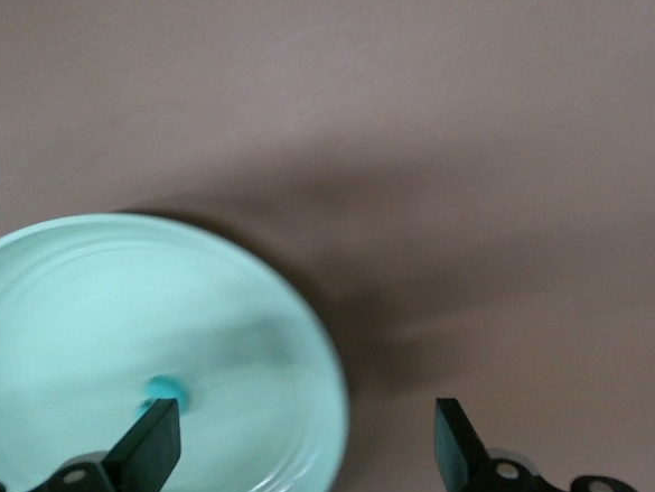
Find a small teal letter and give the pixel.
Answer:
(164, 390)

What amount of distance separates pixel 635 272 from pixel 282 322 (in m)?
0.182

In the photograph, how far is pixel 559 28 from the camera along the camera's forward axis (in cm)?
18.9

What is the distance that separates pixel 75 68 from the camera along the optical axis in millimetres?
186

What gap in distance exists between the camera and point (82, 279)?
0.665 feet

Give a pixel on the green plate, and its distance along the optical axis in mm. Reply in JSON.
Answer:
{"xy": [109, 294], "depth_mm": 206}

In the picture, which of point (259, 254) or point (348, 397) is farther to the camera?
point (348, 397)

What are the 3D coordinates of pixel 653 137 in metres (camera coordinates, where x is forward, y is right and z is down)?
(0.203, 0.156, -0.052)

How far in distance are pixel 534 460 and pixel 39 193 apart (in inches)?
11.53

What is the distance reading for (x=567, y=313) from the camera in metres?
0.223

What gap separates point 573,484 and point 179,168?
0.598 ft

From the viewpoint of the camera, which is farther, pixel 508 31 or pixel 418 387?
pixel 418 387

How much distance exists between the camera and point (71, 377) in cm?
21.5

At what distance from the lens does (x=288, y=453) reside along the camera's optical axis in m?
0.224

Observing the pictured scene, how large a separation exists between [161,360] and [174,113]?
0.118 m

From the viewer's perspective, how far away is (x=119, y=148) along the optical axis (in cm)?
19.4

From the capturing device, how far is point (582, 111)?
198 mm

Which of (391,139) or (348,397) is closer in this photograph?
(391,139)

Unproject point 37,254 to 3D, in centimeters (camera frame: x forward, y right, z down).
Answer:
(19.3, -12.9, 0.4)
